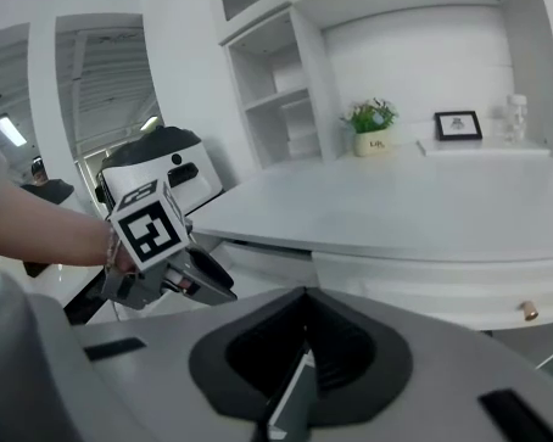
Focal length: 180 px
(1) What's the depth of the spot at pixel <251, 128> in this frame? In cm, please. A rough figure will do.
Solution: 61 centimeters
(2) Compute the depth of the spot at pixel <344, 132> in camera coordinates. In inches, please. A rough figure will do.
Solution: 24 inches
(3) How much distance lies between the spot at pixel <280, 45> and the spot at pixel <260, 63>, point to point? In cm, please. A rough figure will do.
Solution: 11 centimeters
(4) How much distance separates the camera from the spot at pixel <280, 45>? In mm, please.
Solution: 535 millimeters
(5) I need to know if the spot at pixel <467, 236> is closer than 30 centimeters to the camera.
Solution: Yep
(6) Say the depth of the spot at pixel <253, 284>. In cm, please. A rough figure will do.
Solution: 49 centimeters
